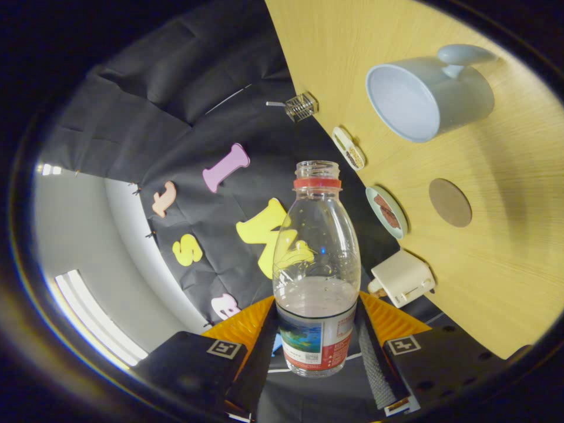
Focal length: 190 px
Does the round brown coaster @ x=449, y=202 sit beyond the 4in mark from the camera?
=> Yes
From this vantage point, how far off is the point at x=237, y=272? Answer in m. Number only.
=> 0.990
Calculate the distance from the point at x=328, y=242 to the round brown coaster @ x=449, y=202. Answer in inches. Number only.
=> 11.6
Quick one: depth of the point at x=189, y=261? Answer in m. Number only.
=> 1.135
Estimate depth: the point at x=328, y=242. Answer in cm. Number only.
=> 10.3
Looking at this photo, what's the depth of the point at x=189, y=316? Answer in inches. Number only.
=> 52.5
